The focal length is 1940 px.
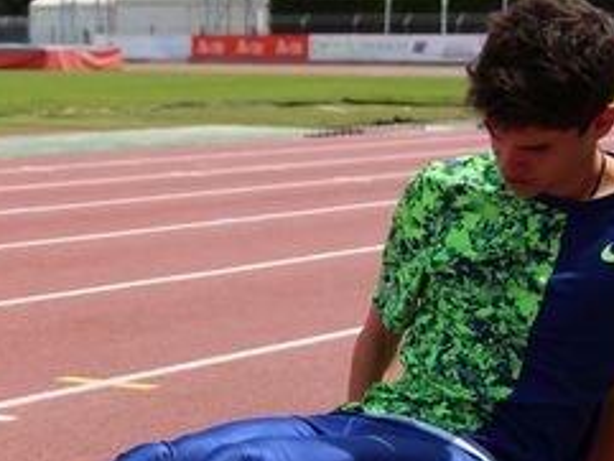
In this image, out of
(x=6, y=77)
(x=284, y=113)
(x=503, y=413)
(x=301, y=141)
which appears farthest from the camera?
(x=6, y=77)

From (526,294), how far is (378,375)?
1.68ft

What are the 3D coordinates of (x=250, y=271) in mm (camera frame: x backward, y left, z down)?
(-13087, 377, 274)

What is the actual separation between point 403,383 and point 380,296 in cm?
29

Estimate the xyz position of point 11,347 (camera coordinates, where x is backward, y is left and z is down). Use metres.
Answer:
(-9.63, 1.48, 0.58)

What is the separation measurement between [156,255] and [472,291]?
8.87 meters

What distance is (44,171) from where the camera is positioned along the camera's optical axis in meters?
22.3

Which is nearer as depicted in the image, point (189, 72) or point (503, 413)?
point (503, 413)

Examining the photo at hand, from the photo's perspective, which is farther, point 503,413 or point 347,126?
point 347,126

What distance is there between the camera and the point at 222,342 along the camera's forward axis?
32.6 feet

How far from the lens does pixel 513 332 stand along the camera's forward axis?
5.09 m

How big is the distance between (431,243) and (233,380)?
3.72 m

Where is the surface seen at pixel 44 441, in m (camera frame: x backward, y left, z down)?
(-7.32, 1.00, 0.80)

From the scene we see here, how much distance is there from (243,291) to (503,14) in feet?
24.1

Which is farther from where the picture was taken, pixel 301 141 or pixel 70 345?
pixel 301 141

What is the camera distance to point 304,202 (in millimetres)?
18489

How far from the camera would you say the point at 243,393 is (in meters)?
8.49

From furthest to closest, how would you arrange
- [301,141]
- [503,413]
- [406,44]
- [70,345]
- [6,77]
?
[406,44]
[6,77]
[301,141]
[70,345]
[503,413]

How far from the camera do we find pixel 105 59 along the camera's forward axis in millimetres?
67449

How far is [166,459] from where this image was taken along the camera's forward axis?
14.7 ft

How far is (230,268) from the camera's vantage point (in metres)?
13.2

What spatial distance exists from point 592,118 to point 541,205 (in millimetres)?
360

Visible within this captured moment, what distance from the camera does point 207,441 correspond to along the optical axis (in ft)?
14.9
